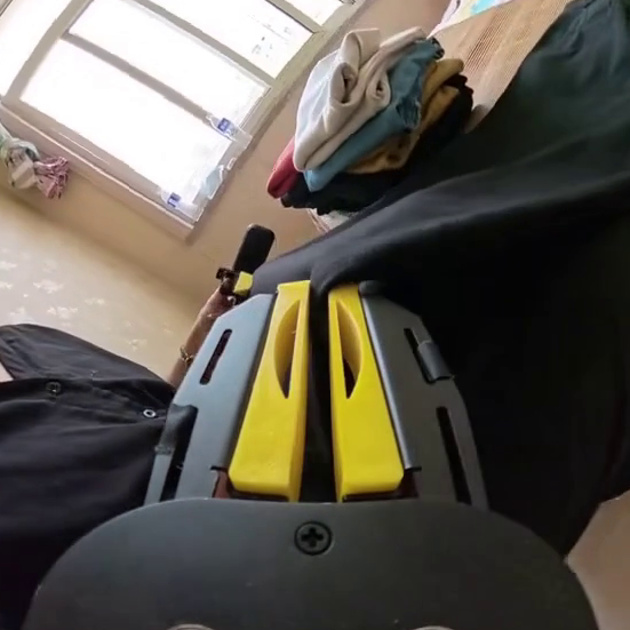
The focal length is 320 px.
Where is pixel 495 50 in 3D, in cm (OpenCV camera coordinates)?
(46.2, -65.4, 55.5)

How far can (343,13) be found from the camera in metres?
1.297

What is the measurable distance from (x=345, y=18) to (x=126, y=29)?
47.85 inches

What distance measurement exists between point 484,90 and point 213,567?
830 millimetres

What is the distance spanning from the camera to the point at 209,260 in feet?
5.030

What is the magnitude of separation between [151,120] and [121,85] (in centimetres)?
28.5

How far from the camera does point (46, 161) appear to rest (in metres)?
1.066

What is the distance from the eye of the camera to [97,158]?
1.293 meters

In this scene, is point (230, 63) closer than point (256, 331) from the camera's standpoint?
No

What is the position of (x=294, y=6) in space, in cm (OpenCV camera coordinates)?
(-11.7, -175.4, 129.7)

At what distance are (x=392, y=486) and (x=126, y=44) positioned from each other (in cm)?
210.7

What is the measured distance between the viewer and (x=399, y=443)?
0.067 metres

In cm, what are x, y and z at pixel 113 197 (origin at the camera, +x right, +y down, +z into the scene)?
(-97.6, -55.3, 129.8)

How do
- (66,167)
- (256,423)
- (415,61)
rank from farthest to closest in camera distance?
1. (66,167)
2. (415,61)
3. (256,423)

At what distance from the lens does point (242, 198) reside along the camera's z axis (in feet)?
4.857

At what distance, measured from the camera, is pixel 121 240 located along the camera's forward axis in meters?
1.380

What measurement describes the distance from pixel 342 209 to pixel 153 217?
1.067 metres

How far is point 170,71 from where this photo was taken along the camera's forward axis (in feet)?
4.195

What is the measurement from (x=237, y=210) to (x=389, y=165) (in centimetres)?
114.3

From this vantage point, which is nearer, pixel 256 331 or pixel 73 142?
pixel 256 331

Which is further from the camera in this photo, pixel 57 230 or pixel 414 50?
pixel 57 230

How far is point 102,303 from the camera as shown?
1.018 meters

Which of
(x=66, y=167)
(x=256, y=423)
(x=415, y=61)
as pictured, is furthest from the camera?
(x=66, y=167)
